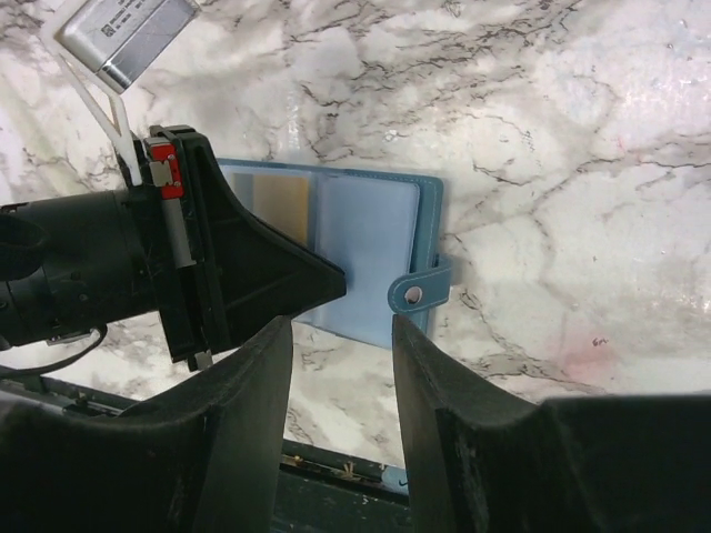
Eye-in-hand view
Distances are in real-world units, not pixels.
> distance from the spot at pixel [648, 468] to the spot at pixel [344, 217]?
Around 22.6 centimetres.
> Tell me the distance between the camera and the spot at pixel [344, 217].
Its depth is about 25.1 centimetres.
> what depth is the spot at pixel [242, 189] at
Depth: 27.1 centimetres.
